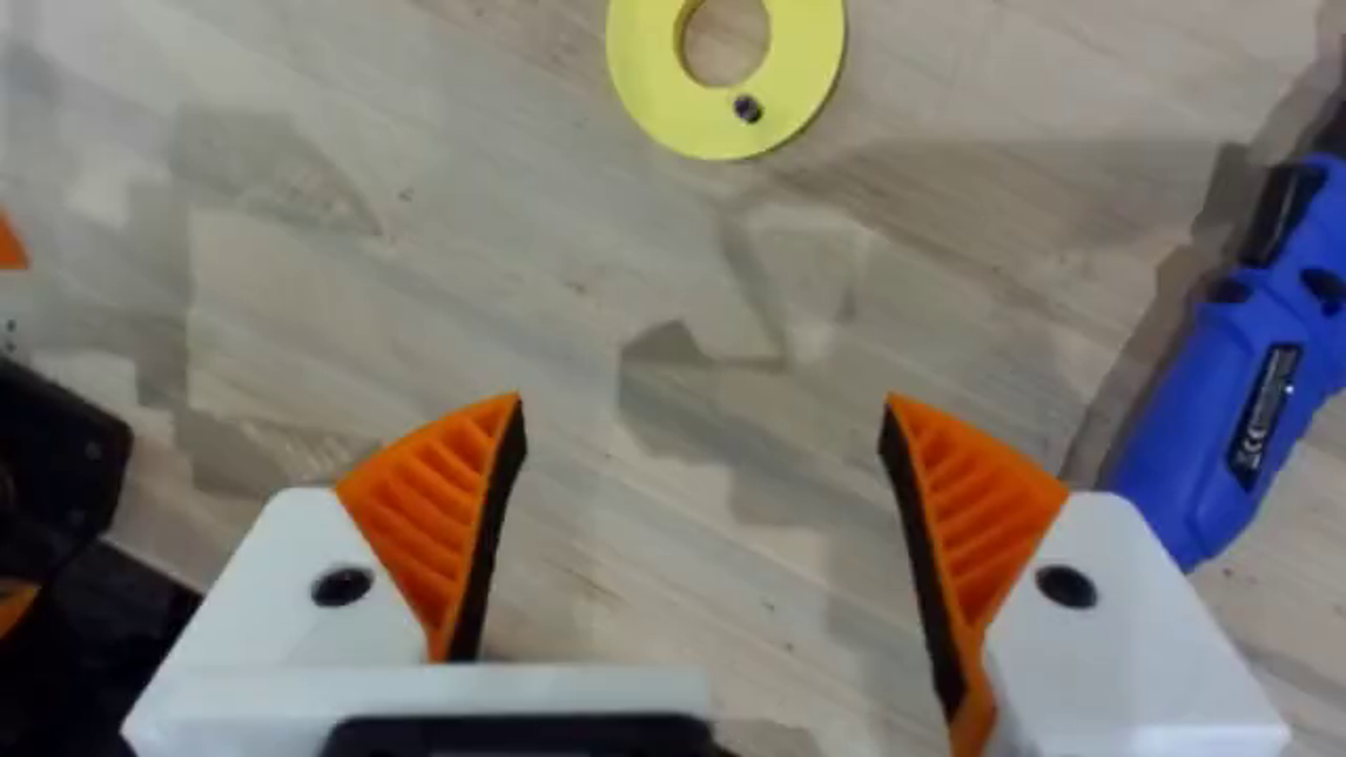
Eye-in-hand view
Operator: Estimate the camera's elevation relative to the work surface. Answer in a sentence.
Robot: It's 31.9 centimetres up.
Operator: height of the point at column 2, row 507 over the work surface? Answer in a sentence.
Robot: It's 1.6 centimetres up.
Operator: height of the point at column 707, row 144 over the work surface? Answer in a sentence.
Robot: Its height is 1.6 centimetres.
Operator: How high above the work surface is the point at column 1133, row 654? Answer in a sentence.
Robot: Its height is 25.0 centimetres.
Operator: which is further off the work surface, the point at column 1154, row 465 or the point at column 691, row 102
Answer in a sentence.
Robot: The point at column 1154, row 465 is higher.
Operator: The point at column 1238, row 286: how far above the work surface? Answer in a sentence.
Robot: Its height is 3.0 centimetres.
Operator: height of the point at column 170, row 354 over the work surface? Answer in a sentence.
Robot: Its height is 0.0 centimetres.
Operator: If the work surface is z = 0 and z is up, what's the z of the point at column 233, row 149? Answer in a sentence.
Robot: It's 0.0 centimetres up.
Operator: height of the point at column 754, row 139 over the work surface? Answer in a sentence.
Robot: It's 1.6 centimetres up.
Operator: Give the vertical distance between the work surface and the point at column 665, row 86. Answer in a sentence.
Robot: It's 1.6 centimetres up.
